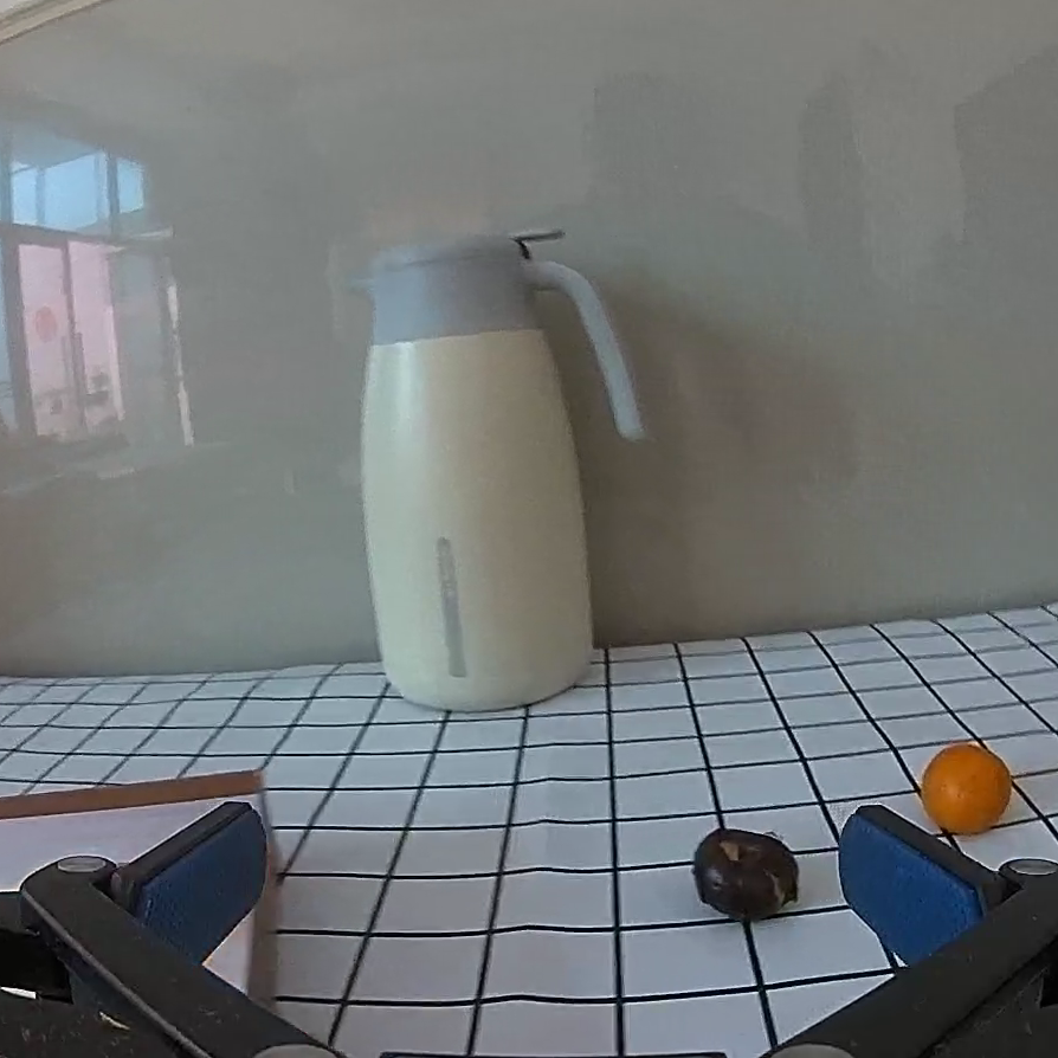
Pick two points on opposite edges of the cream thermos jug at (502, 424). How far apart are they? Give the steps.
True span ~ 26.7 cm
Endpoints: (502, 237), (502, 705)
Span in pixels = 705 - 237 = 468 px
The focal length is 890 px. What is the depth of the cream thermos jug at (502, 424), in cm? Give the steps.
Depth = focal length * true span / span in pixels = 890 * 26.7 / 468 = 50.8 cm
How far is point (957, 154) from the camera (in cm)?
52.4
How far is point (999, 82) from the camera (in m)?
0.506
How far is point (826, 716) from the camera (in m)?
0.466
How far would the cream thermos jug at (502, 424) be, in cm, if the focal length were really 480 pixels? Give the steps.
Depth = focal length * true span / span in pixels = 480 * 26.7 / 468 = 27.4 cm
